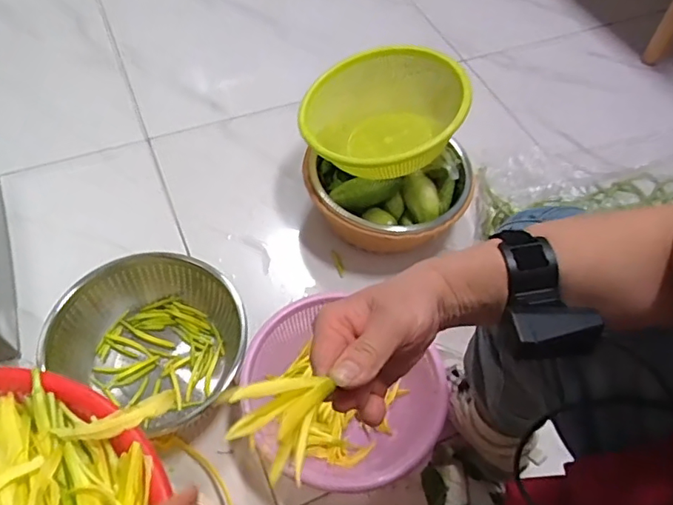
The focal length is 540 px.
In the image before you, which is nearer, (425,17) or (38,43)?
(38,43)

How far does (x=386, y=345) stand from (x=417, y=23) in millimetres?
1311

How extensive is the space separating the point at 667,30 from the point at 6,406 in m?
1.318

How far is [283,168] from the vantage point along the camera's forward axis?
1097 millimetres

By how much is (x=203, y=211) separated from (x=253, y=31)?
665 mm

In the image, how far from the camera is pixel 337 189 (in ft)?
3.036

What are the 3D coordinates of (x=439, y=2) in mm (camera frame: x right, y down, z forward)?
(266, -647, 1414)

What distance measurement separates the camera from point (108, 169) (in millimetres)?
1082

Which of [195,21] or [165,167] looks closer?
[165,167]

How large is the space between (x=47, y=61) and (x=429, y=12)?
36.67 inches

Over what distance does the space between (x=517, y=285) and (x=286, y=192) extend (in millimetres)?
745

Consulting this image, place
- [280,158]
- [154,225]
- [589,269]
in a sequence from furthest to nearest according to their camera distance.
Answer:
1. [280,158]
2. [154,225]
3. [589,269]

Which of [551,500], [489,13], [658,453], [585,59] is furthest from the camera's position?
[489,13]

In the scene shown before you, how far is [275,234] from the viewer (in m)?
1.031

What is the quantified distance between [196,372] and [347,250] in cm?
32.9

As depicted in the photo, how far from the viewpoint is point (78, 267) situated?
925 mm

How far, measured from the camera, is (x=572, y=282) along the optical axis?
1.261ft

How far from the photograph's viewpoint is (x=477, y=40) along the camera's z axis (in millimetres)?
1452

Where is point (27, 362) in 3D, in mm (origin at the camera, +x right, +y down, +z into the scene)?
(-467, 166, 809)

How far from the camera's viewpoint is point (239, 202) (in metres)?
1.052

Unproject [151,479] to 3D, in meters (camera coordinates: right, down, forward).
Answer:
(-0.123, 0.151, 0.358)

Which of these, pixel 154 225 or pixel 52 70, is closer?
pixel 154 225

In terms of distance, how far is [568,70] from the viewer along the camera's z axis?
1.226 metres
